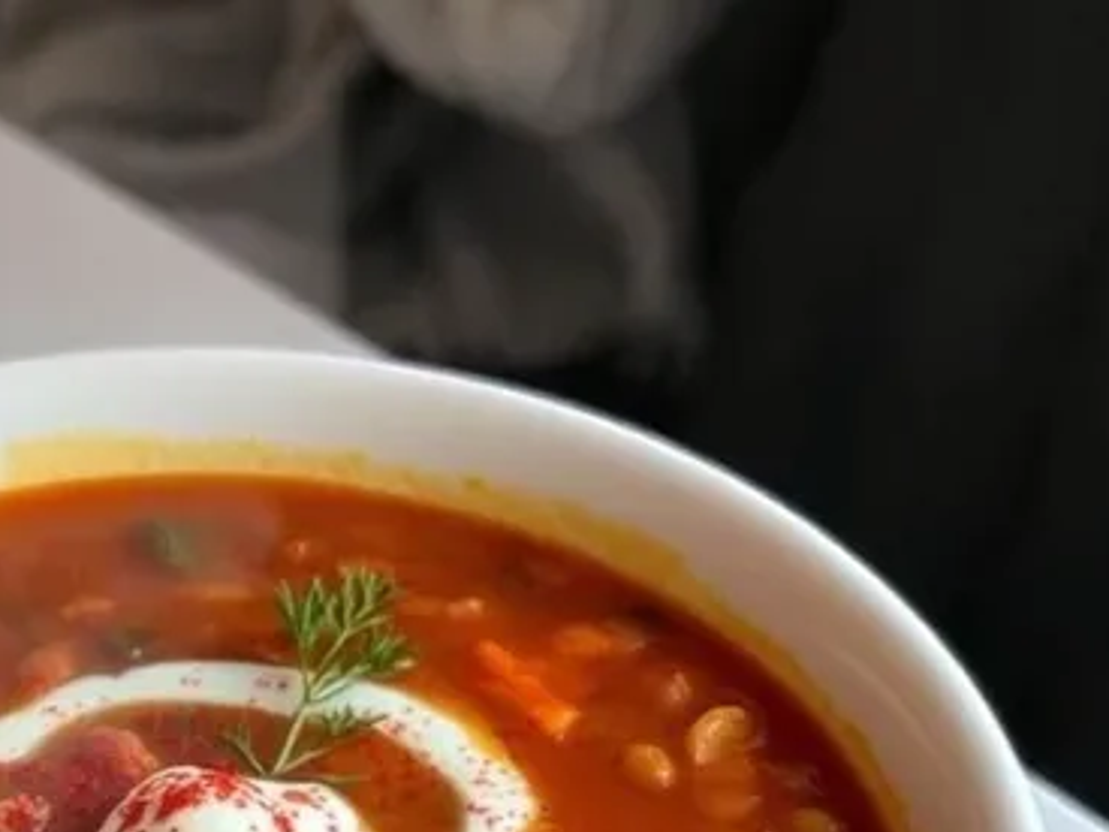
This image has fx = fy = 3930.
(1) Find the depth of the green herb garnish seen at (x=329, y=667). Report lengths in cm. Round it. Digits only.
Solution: 47
